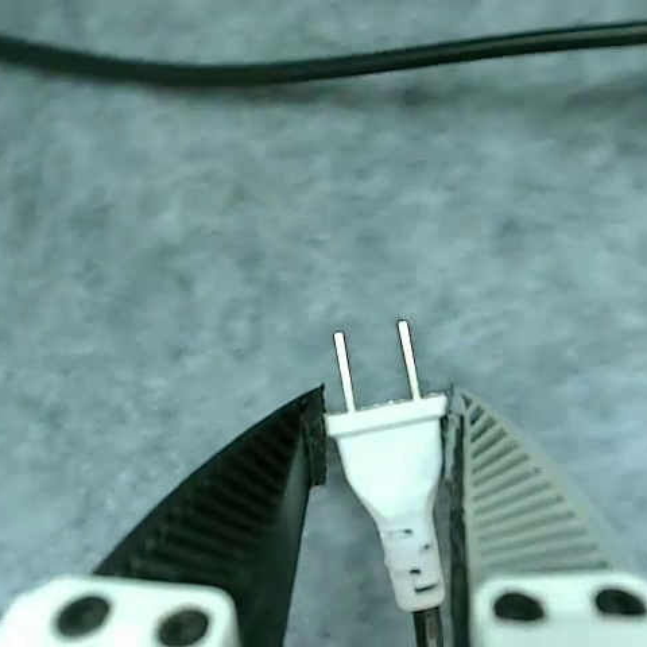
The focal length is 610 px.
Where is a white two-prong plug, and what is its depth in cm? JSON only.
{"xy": [394, 465], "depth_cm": 11.5}
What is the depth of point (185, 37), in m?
0.10
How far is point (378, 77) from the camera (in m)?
0.10
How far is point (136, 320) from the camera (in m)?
0.11
